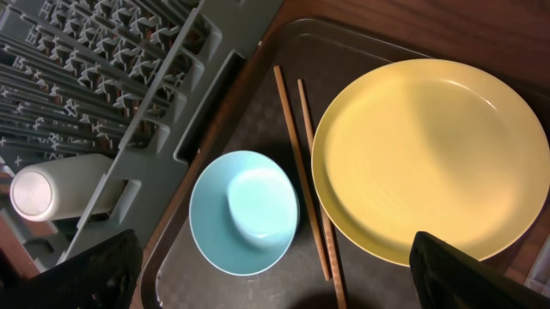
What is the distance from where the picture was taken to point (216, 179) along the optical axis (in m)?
0.310

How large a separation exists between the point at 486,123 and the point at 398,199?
0.102m

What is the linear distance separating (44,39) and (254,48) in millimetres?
421

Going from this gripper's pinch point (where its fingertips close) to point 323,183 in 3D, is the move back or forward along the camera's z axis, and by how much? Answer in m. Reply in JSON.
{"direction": "forward", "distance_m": 0.193}

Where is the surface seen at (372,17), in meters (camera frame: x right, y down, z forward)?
(0.112, -0.151, 0.308)

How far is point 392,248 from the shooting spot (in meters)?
0.255

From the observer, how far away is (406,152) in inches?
10.61

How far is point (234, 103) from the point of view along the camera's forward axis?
35.4 centimetres

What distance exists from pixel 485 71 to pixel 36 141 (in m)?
0.581

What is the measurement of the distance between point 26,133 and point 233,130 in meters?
0.325

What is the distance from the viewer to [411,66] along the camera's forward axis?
267 millimetres

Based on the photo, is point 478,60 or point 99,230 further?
point 99,230

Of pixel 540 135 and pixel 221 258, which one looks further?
pixel 221 258

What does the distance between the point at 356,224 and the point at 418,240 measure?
0.189 metres

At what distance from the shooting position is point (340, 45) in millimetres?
316

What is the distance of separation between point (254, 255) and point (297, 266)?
4.7 centimetres

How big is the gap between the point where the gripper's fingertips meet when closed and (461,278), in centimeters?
5.4

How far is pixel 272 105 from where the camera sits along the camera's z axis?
33.5 cm

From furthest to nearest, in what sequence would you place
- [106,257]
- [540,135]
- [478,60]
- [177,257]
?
[177,257]
[478,60]
[540,135]
[106,257]

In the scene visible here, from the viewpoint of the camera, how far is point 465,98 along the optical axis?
253mm

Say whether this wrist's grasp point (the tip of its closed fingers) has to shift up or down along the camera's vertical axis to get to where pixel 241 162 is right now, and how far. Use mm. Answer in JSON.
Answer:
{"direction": "up", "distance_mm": 25}

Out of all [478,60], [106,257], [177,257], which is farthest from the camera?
[177,257]

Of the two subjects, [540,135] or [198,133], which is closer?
[540,135]

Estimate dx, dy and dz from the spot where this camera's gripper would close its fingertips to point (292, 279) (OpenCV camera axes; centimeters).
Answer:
(2.2, 9.8, 19.7)

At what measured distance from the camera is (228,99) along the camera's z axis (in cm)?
35.9

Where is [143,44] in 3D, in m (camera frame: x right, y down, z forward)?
(-0.187, -0.159, 0.402)

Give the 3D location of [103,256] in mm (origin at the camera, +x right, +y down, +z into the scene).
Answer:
(-46, 28, 76)
